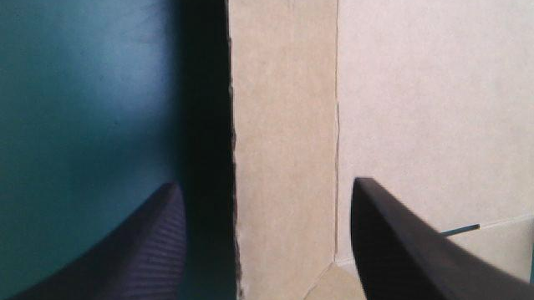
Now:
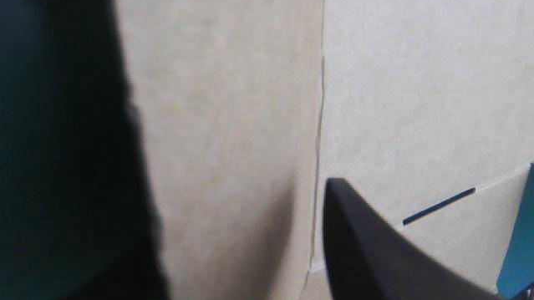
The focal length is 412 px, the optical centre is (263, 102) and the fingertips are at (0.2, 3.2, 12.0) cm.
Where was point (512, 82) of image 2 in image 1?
[501, 137]
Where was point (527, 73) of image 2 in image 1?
[514, 132]
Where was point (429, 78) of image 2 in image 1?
[421, 126]
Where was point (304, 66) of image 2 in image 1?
[321, 102]
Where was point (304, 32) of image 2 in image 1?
[321, 82]
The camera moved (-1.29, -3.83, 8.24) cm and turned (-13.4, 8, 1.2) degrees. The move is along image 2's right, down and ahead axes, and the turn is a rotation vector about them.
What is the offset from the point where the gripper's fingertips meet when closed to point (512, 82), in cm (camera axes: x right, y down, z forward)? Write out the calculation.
Match in image 1: (501, 137)
Lens distortion: small
With the camera's turn undone = (501, 137) rotated by (13.4, -8, -1.2) degrees = (431, 37)
Disparity in x = 431 - 512 = -81 px
Pixels from centre = 431 - 263 = 168 px
Depth = (focal length × move right - pixels from centre × move ahead) / disparity = (412 × (-1.29) - 168 × 8.24) / (-81) = (-531.48 - 1384.32) / (-81) = -1915.8 / (-81) = 23.7 cm
Right of the camera ≈ 14.1 cm
Down from the camera ≈ -1.1 cm
Offset = (right, down, depth) - fingertips = (14.1, -1.1, 23.7) - (0.2, 3.2, 12.0) = (13.9, -4.3, 11.7) cm
Between the fingers? no
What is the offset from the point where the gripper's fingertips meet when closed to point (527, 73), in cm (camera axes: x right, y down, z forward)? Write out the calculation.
Match in image 1: (514, 132)
Lens distortion: small
With the camera's turn undone = (514, 132) rotated by (13.4, -8, -1.2) degrees = (443, 32)
Disparity in x = 443 - 527 = -84 px
Pixels from centre = 443 - 263 = 180 px
Depth = (focal length × move right - pixels from centre × move ahead) / disparity = (412 × (-1.29) - 180 × 8.24) / (-84) = (-531.48 - 1483.2) / (-84) = -2014.68 / (-84) = 24.0 cm
Right of the camera ≈ 15.2 cm
Down from the camera ≈ -1.6 cm
Offset = (right, down, depth) - fingertips = (15.2, -1.6, 24.0) - (0.2, 3.2, 12.0) = (15.0, -4.8, 12.0) cm
Between the fingers? no
